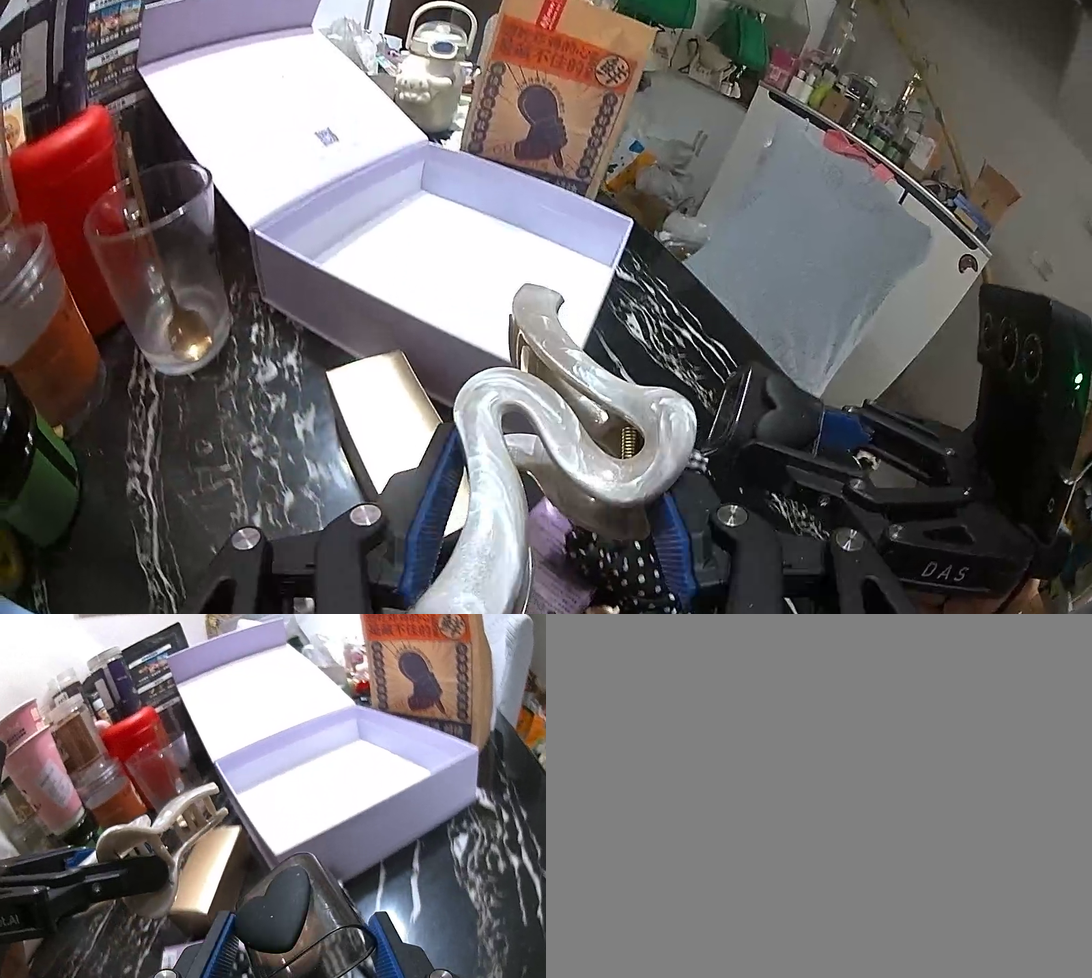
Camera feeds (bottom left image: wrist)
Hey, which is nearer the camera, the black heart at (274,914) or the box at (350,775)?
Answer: black heart
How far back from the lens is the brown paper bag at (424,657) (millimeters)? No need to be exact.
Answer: 300
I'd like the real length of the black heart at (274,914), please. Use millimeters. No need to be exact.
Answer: 33
